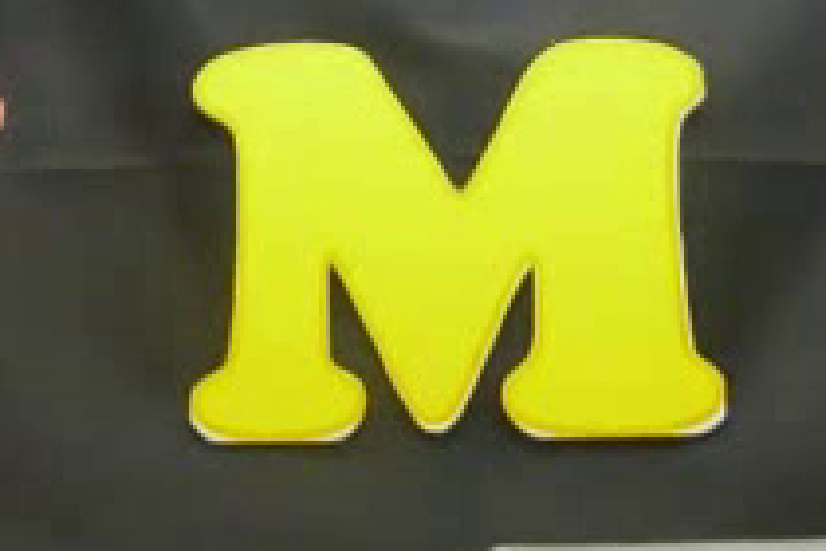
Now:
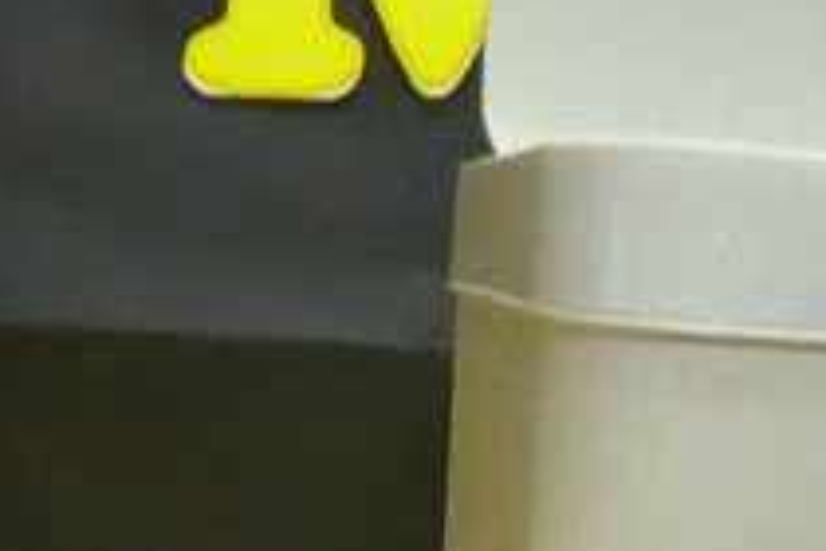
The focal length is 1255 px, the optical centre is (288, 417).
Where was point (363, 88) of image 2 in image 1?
[366, 428]
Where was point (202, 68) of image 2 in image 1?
[208, 415]
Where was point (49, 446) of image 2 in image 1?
out of view
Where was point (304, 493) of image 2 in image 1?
out of view
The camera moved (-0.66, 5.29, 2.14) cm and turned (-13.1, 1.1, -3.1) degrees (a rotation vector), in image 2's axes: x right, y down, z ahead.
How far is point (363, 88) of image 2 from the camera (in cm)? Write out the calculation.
Match in image 1: (366, 428)
Lens distortion: too large to triangulate
Estimated depth ≈ 73.4 cm
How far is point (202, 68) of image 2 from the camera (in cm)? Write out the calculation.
Match in image 1: (208, 415)
Lens distortion: too large to triangulate
Estimated depth ≈ 73.7 cm
